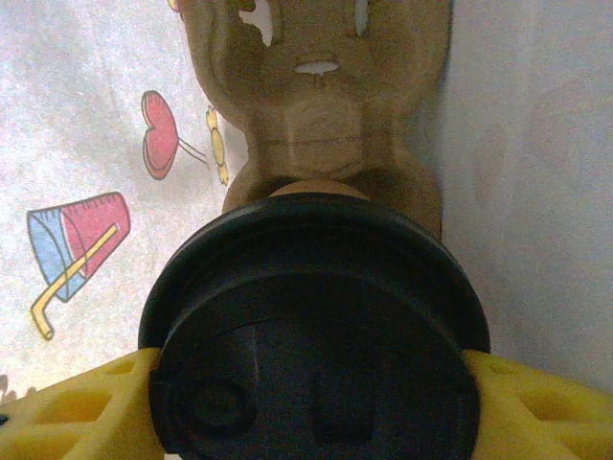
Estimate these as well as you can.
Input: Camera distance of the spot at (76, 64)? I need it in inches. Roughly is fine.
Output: The spot at (76, 64) sits about 4 inches away.
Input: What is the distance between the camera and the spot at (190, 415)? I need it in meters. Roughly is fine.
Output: 0.08 meters, roughly.
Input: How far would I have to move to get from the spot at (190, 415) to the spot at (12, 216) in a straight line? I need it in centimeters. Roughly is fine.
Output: Close to 6 centimeters.
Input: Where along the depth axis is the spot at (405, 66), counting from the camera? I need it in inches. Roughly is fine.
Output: About 6 inches from the camera.
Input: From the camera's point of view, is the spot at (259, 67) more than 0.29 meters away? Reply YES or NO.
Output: NO.
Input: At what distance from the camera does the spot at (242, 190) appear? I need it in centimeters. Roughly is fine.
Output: About 18 centimeters.
